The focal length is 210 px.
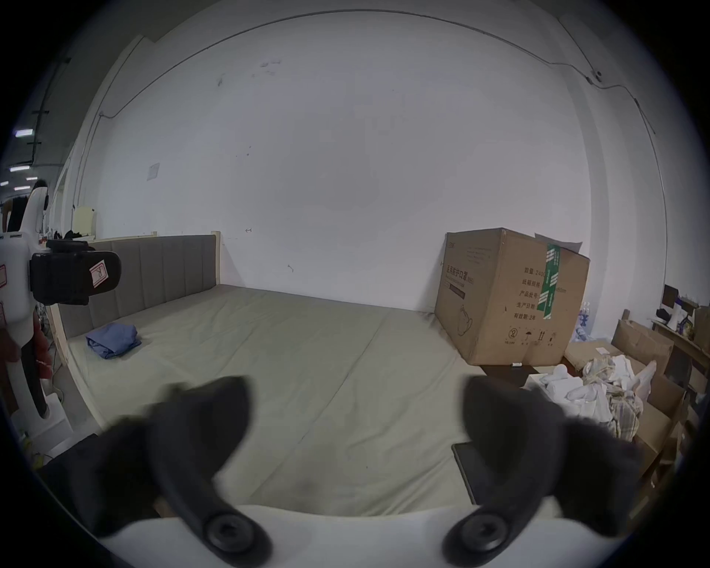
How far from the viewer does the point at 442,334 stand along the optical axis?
91.1 centimetres

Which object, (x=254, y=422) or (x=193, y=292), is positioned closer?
(x=254, y=422)

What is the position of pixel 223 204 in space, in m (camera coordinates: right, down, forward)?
(-0.936, -0.570, 1.239)

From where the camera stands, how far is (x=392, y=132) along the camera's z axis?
3.462ft

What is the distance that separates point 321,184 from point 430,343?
1.050 m

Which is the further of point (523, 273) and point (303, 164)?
point (303, 164)

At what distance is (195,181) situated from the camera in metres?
1.213

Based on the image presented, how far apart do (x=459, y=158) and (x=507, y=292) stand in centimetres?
92.7

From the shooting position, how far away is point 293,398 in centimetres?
43.7

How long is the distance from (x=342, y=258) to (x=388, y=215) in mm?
374

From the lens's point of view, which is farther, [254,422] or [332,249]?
[332,249]

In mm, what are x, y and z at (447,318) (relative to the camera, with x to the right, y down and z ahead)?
(466, 171, 988)

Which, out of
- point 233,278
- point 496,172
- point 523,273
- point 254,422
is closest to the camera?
point 254,422

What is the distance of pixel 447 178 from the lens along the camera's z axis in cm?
107.8

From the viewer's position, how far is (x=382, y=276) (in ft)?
4.050

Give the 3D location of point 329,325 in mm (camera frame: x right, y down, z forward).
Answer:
(-110, 178, 886)

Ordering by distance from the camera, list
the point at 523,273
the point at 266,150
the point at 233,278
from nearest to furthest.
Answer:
the point at 523,273
the point at 266,150
the point at 233,278

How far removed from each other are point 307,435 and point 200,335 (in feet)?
1.840

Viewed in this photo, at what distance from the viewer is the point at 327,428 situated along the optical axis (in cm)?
36.3

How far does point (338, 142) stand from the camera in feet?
3.614

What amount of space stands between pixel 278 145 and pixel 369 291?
1.132 meters

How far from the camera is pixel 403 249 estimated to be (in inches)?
46.97

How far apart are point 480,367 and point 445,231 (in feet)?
2.623
